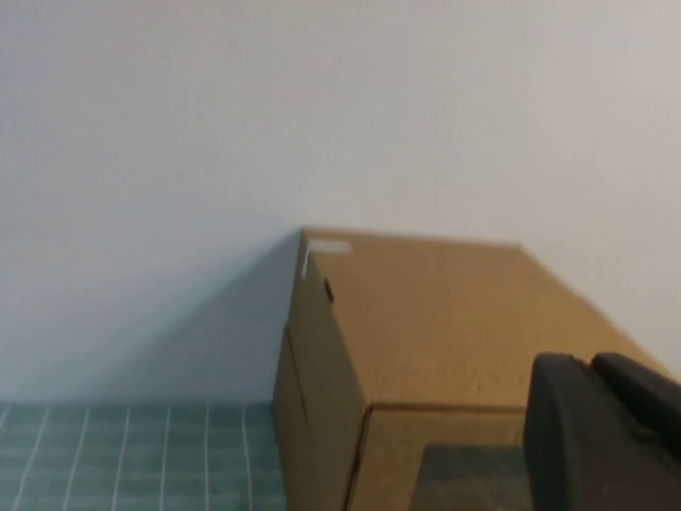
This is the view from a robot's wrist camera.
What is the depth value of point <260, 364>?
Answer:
29.1 in
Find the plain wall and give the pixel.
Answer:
<319, 106>
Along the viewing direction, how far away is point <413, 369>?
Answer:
18.1 in
